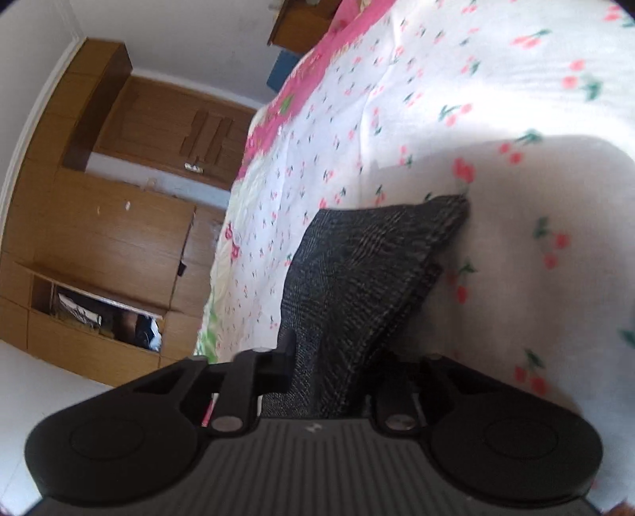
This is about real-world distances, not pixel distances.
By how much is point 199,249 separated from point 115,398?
7.166 ft

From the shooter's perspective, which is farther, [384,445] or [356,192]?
[356,192]

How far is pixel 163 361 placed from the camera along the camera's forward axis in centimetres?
206.7

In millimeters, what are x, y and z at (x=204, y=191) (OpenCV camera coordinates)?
(-1043, -722, 2550)

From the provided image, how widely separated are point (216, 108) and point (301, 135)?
9.315 feet

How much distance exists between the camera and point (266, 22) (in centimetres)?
140.3

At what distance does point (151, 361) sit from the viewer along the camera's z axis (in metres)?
2.032

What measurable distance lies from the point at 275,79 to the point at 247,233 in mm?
2221

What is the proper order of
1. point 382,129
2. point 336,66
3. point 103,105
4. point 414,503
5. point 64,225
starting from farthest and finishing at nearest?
point 103,105
point 64,225
point 336,66
point 382,129
point 414,503

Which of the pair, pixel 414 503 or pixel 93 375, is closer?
pixel 414 503

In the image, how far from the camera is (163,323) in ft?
6.848

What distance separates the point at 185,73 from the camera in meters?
2.223

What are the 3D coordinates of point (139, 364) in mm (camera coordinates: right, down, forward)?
(-1429, 776, 1993)

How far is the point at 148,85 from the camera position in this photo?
2218 mm

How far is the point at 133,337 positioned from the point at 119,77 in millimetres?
2503

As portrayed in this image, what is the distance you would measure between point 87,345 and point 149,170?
1.665 meters

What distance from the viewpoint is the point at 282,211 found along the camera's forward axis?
292 mm

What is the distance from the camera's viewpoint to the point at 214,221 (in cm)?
209.5

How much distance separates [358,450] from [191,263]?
2223 mm

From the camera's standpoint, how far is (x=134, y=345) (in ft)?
6.504

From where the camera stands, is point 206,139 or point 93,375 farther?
point 206,139

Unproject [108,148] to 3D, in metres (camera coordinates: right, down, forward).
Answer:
(-1.989, -1.158, 2.139)

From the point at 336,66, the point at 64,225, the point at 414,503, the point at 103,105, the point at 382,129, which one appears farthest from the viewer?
the point at 103,105
